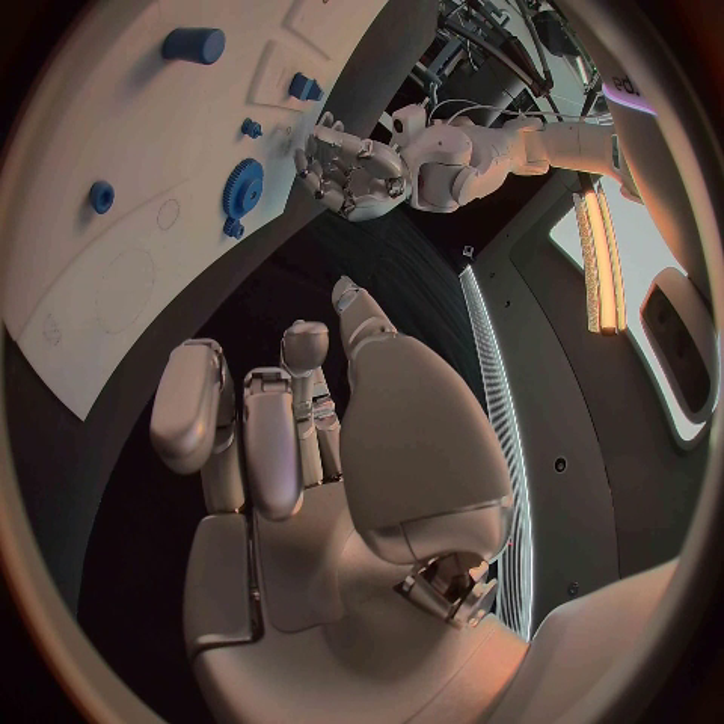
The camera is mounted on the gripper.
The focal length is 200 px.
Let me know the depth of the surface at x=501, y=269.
The depth is 2.14 m.
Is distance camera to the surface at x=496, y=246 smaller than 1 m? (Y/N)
N
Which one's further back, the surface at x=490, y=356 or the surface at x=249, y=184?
It's the surface at x=490, y=356.
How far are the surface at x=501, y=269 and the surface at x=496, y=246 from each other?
I'd say 0.49 m.
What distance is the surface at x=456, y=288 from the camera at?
2.53 m, roughly.
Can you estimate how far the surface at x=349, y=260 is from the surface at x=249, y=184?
roughly 1.10 m
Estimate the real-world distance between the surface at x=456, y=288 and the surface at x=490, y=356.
Looks like 1.04 m.
